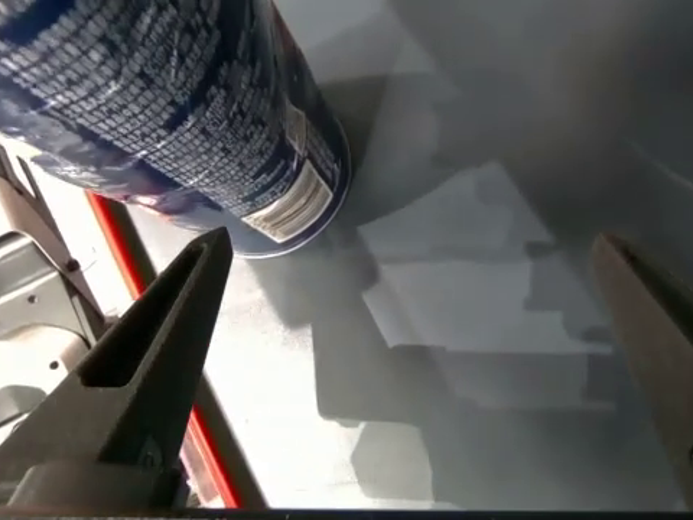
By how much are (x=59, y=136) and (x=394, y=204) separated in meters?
0.121

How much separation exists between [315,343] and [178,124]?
10.8 cm

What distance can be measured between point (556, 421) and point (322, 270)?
0.101 metres

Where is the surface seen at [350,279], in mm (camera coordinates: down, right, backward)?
(7, 2, -183)

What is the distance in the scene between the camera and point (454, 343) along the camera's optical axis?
17.1 centimetres

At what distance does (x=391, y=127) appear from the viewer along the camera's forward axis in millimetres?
189

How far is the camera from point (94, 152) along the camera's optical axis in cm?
9.0

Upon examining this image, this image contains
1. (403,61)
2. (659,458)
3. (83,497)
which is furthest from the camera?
(403,61)

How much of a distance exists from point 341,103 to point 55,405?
154 mm

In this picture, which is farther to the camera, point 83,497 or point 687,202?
point 687,202

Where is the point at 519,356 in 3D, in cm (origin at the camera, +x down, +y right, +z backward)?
(3.5, 6.3, -16.6)

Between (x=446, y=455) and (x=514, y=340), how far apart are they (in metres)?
0.048

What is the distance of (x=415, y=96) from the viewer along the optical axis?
18.9 centimetres

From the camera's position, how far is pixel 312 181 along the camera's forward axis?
15.2cm

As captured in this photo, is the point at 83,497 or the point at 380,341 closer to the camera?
the point at 83,497

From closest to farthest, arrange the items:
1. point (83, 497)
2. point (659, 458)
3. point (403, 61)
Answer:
point (83, 497), point (659, 458), point (403, 61)

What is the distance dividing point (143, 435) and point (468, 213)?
0.135 metres

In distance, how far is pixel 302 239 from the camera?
0.571 ft

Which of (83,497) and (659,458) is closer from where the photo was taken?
(83,497)

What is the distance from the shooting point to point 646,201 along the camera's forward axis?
167mm

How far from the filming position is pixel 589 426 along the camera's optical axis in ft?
0.521

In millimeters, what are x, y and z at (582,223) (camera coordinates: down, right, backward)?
(-14, 88, -169)

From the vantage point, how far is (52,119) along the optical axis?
0.261ft
